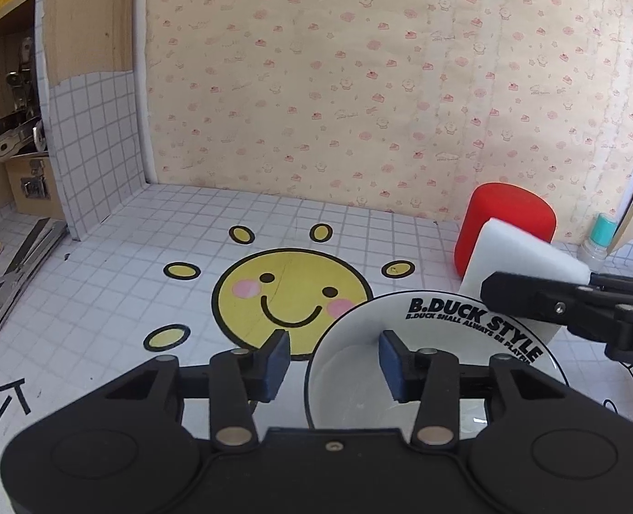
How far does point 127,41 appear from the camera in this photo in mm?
282

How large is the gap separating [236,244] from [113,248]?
0.405ft

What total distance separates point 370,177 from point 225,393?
1.036 feet

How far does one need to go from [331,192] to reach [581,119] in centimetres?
29.6

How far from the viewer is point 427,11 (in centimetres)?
23.8

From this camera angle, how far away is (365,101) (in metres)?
0.308

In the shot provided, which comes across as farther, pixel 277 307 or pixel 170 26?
pixel 170 26

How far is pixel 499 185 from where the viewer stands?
25.6 centimetres

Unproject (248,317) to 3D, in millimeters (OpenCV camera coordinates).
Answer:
(-47, 42, 232)

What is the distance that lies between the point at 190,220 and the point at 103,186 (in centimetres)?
11.2

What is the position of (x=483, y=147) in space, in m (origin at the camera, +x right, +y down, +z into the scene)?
(0.169, -0.112, 0.307)

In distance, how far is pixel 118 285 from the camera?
244 mm

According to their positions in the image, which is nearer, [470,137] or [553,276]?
[553,276]

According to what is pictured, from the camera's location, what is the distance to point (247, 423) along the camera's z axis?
6.5 centimetres

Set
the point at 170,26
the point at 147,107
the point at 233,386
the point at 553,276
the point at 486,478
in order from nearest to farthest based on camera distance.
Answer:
the point at 486,478 → the point at 233,386 → the point at 553,276 → the point at 170,26 → the point at 147,107

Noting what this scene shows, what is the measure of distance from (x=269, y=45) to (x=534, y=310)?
31.3 cm

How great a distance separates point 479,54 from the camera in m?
0.253

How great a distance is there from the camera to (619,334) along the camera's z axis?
84mm

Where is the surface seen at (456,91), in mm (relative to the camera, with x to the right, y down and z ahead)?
(133, -160, 281)

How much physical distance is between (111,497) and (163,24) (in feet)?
1.299

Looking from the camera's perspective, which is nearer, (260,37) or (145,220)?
(260,37)

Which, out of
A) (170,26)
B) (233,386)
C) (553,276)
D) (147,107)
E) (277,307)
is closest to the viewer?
(233,386)

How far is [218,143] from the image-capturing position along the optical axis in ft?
1.184
